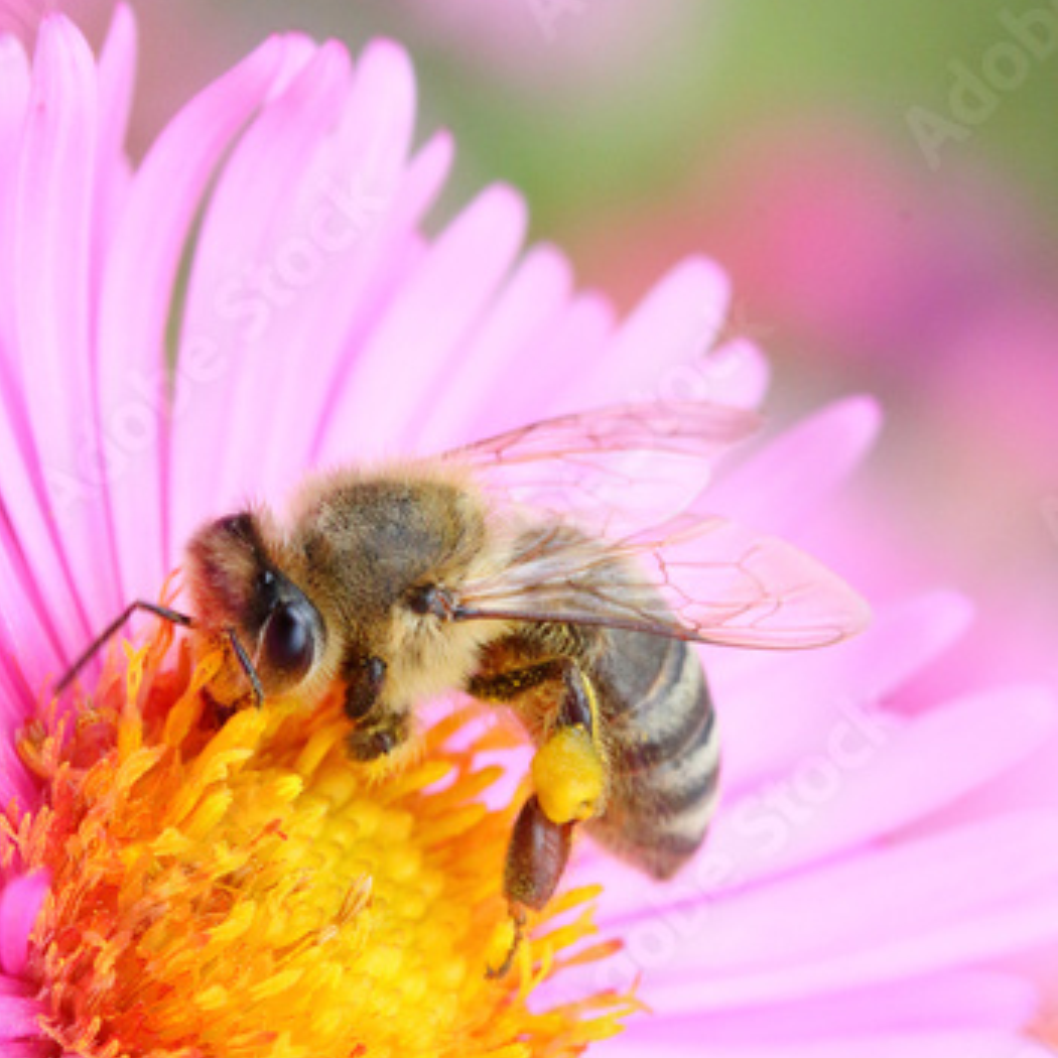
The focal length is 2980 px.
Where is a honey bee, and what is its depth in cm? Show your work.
Location: (524, 615)
Opposite edges: (137, 603), (850, 633)
Size in pixels = sqrt((850 - 137)^2 + (633 - 603)^2) = 714 px
Actual size ≈ 1.4 cm
Depth = focal length * actual size / size in pixels = 2980 * 1.4 / 714 = 5.8 cm
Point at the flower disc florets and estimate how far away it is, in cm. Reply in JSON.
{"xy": [297, 956], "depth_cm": 5.8}
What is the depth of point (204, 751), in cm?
5.9
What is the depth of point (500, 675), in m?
0.062
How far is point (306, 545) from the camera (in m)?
0.057
